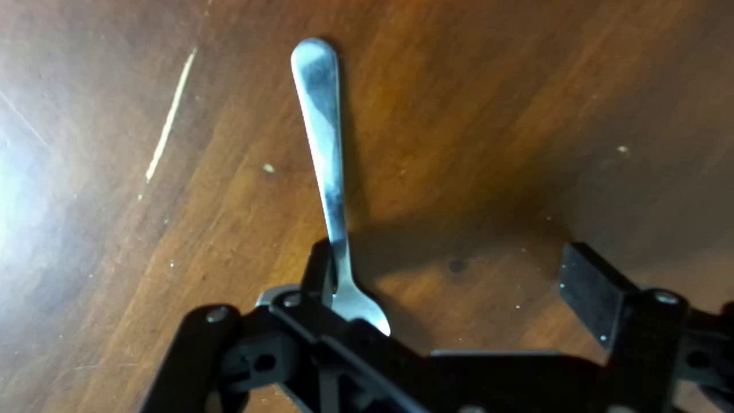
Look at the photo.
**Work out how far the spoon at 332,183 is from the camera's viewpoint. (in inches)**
5.6 in

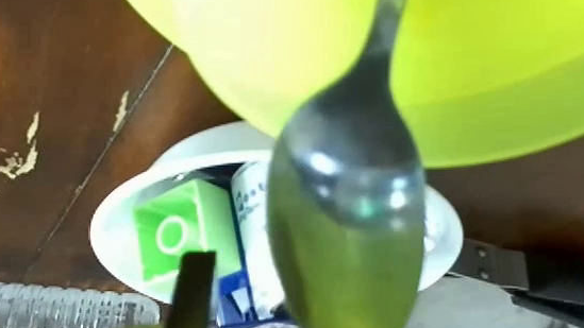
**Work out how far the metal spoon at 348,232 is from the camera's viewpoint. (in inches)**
4.8 in

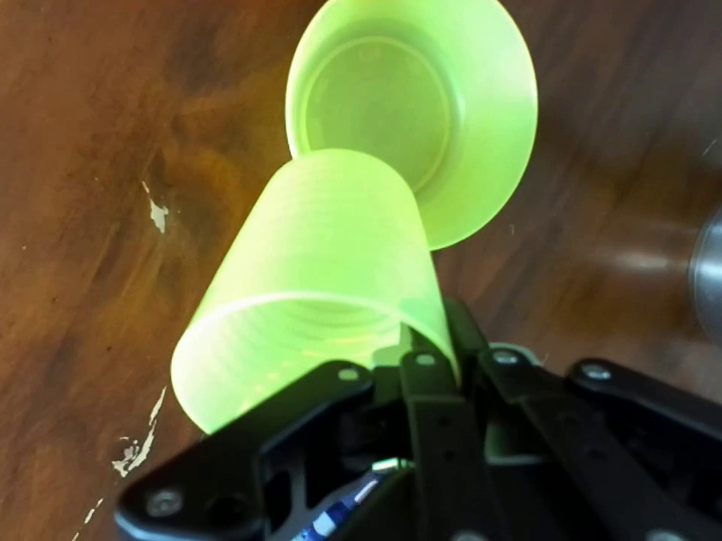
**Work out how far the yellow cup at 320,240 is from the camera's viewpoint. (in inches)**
5.9 in

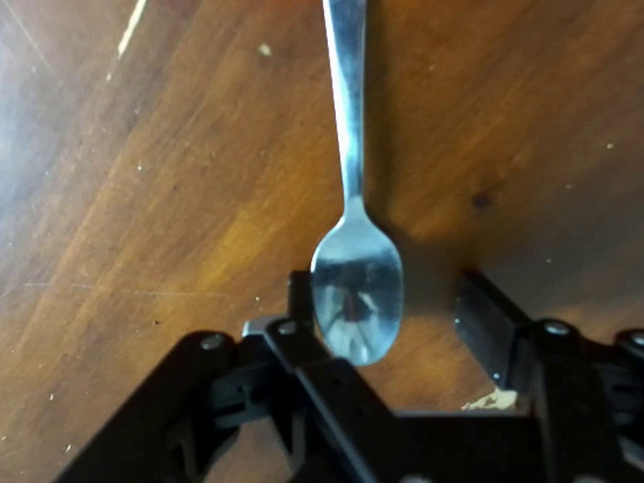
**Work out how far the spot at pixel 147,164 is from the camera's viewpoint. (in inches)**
5.8 in

